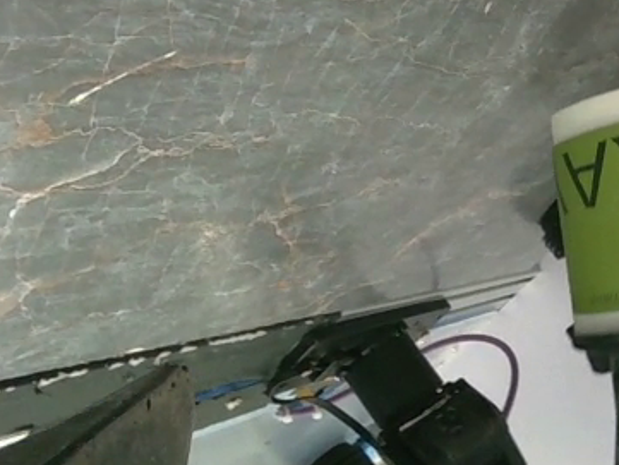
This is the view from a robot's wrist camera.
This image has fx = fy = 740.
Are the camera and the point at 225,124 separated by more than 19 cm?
yes
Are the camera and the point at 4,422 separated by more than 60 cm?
no
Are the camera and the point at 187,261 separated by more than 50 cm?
no
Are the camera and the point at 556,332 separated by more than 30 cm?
yes
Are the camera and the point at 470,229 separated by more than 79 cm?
no
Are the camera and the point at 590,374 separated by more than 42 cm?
yes
